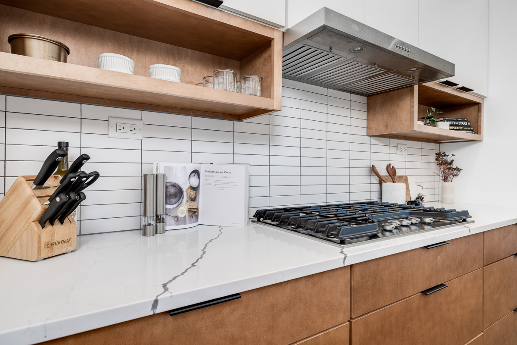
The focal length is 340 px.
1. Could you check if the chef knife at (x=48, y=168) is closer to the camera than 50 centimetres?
No.
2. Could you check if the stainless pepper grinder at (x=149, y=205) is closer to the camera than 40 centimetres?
No.
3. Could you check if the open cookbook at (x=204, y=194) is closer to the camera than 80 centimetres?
No.
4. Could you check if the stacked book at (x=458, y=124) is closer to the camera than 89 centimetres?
No.
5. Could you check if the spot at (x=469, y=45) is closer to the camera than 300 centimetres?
Yes.
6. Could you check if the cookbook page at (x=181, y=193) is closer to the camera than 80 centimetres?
No.
